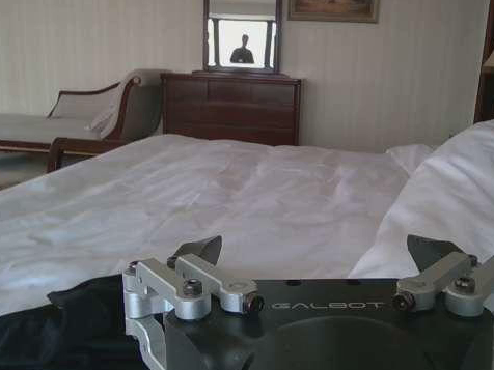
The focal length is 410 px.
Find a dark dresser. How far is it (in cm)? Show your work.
Location: (210, 106)
Edges: (163, 104), (299, 111)
Size in pixels = √((299 − 163)² + (111 − 104)²) = 136 px
Real size ≈ 112.9 cm
Depth = focal length × real size / size in pixels = 410 × 112.9 / 136 = 340.4 cm
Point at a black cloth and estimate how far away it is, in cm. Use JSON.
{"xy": [71, 342], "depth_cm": 47.0}
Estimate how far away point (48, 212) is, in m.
0.903
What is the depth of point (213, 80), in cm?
332.7
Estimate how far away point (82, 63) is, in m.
3.858
